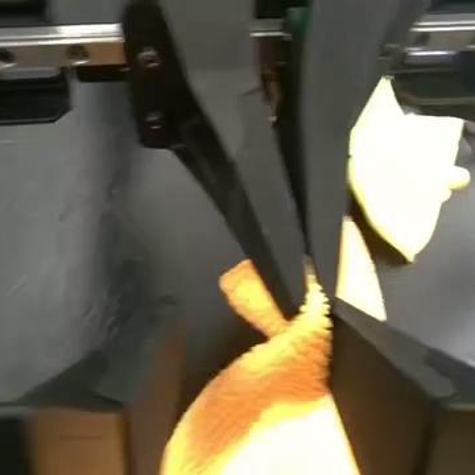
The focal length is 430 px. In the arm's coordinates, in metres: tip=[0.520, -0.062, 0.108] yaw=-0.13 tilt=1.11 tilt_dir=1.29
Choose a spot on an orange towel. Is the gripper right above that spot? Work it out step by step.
Orange towel: at (279, 404)
Going straight down, the gripper lands at: (250, 315)
Gap right in the picture ≈ 0.010 m
Gap up in the picture ≈ -0.018 m
Picture right, in the arm's axes = (cos(yaw), sin(yaw)) = (cos(-0.13), sin(-0.13)) = (0.992, -0.130)
Picture up, in the arm's axes = (-sin(yaw), cos(yaw)) = (0.130, 0.992)
Move = gap right × picture right + gap up × picture up = 0.010 × (0.992, -0.130) + (-0.018) × (0.130, 0.992) = (0.008, -0.019) m
New position = tip + move = (0.520, -0.062) + (0.008, -0.019) = (0.528, -0.081) m
Length of the move = √(0.008² + (-0.019)²) = 0.021 m
Lined up (within 0.02 m)? 0.021 ≥ 0.02, so no
